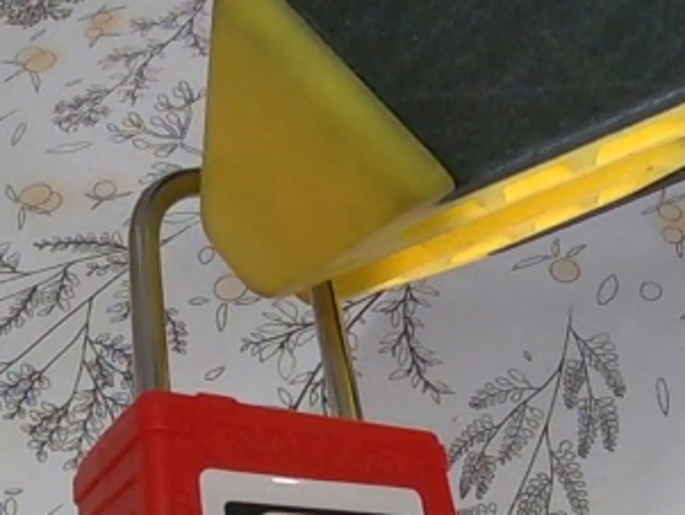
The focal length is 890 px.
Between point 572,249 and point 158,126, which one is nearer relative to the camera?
point 572,249

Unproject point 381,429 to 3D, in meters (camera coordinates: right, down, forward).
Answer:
(0.004, 0.019, 0.098)

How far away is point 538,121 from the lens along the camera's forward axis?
0.277 feet

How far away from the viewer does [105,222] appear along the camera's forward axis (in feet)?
0.82

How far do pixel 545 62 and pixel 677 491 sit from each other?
0.14 meters

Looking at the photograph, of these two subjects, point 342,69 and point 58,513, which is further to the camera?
point 58,513

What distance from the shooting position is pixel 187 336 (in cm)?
22.5

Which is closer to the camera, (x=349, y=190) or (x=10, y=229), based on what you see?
(x=349, y=190)

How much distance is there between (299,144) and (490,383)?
13.7 centimetres

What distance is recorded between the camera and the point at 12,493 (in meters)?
0.19

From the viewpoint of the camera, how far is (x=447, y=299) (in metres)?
0.23

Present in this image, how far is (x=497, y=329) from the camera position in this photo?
0.23 meters

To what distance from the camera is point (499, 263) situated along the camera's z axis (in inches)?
9.60

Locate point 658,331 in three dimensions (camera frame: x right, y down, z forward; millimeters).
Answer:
(80, 19, 229)

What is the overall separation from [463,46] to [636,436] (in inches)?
5.83

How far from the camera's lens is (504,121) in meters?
0.09

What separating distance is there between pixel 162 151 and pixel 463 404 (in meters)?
0.12
